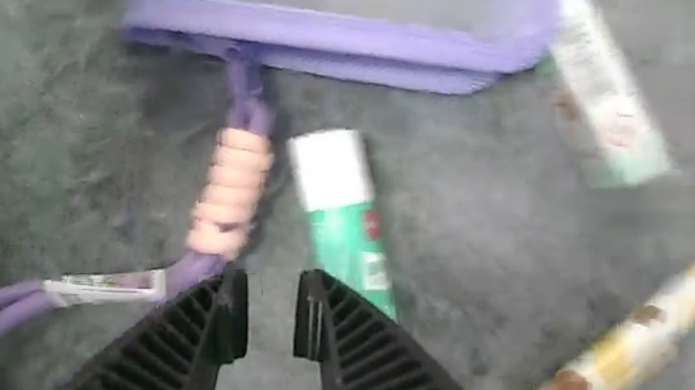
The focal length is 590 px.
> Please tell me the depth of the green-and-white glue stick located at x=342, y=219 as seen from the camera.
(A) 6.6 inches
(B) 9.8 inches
A
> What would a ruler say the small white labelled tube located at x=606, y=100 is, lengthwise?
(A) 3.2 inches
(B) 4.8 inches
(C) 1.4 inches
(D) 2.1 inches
D
